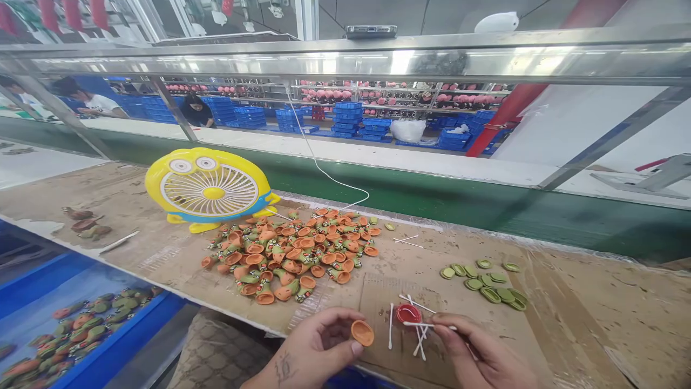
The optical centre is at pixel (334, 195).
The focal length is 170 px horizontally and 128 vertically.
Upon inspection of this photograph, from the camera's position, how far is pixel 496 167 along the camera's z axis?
38.05 inches

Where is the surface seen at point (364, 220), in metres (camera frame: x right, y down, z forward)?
(0.090, 0.098, 0.501)

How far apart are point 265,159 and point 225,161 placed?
611 mm

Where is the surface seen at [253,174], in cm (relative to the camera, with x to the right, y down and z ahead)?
(-20.4, -7.2, 42.4)

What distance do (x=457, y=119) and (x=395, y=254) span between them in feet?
21.380

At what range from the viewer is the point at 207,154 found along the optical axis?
354 millimetres

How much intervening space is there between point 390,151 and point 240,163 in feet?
3.175

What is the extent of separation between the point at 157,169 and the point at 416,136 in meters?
3.969

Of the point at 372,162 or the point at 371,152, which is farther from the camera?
the point at 371,152

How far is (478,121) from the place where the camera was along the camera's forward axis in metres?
3.212

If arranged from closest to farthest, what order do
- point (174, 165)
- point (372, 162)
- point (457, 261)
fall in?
point (174, 165) → point (457, 261) → point (372, 162)

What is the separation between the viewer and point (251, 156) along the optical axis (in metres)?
0.978

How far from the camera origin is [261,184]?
1.475 ft

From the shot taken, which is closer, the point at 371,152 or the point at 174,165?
the point at 174,165

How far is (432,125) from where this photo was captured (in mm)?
4603

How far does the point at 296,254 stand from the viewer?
0.359 metres

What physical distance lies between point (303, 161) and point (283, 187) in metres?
0.314

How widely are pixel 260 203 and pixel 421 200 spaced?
22.06 inches

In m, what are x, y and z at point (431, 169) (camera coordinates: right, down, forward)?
(0.504, -0.181, 0.875)

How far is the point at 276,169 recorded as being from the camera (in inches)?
32.45

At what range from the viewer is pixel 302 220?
0.502m

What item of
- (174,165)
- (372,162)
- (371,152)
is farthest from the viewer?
(371,152)
